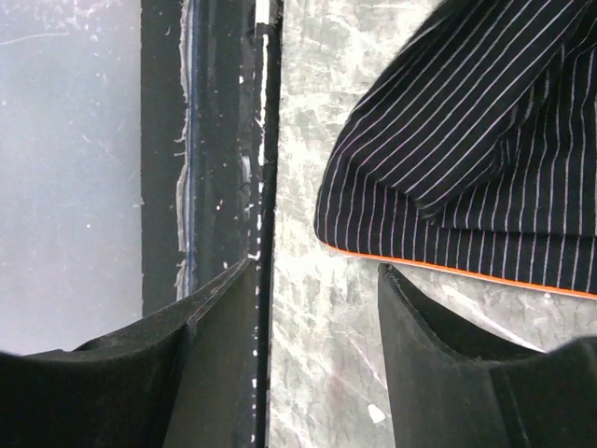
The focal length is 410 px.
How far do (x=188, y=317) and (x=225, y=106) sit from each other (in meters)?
0.195

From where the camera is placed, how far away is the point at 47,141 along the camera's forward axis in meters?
0.396

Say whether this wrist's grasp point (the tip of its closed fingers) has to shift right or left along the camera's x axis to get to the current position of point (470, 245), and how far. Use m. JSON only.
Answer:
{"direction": "right", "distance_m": 0.070}

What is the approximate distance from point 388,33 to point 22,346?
1.605 feet

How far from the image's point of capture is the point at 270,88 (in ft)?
0.796

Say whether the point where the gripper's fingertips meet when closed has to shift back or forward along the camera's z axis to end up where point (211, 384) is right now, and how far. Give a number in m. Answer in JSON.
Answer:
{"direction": "back", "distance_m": 0.053}

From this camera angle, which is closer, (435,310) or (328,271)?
(435,310)

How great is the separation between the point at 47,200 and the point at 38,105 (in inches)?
3.54

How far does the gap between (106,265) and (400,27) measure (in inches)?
11.49

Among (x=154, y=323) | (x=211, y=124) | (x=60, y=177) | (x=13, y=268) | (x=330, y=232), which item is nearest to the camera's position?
(x=154, y=323)

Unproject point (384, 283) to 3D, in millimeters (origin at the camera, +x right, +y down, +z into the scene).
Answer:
(26, 18, 121)

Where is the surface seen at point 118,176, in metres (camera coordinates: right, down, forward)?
(-0.141, -0.037, 0.329)

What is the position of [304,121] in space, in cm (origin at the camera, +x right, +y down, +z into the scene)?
(0.4, -5.8, 22.9)

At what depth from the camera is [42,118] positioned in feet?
1.306

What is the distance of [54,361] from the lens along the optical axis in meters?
0.044

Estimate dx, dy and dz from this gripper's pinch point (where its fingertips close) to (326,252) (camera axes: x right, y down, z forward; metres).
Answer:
(0.010, -0.002, 0.077)

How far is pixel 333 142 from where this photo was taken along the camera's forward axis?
220mm

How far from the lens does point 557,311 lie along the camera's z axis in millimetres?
161

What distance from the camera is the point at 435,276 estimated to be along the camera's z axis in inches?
7.53

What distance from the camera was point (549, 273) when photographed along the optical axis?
15.7 cm

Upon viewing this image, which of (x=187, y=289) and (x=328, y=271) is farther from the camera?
(x=187, y=289)

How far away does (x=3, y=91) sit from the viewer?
1.460ft

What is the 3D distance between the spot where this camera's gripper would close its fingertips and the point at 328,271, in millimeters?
79

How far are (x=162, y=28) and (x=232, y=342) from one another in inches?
9.93

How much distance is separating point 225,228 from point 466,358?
0.221 m

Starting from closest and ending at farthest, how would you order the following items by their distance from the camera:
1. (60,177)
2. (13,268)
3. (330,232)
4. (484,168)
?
(484,168) < (330,232) < (60,177) < (13,268)
